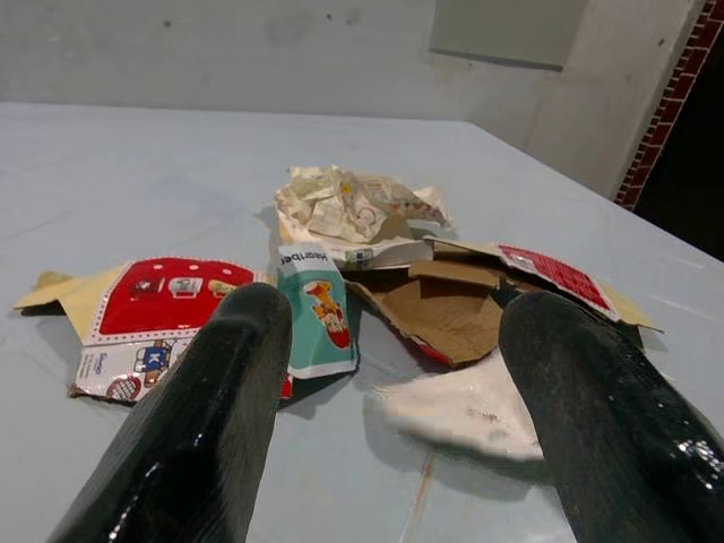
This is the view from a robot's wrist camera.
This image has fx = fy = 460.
### Which sits further from the lens, the small teal packet at (320, 312) or the spot at pixel (627, 298)?
spot at pixel (627, 298)

### Estimate the distance between the camera and the spot at pixel (611, 233). Give it in cm.
49.1

### Range to the spot at pixel (416, 519)? Give it in cm.
18.5

### Is the spot at pixel (597, 249) less than 20 cm away from where the picture was taken?
no

### Seen from the camera, which is farther off, the spot at pixel (240, 189) or the spot at pixel (96, 207)?
spot at pixel (240, 189)

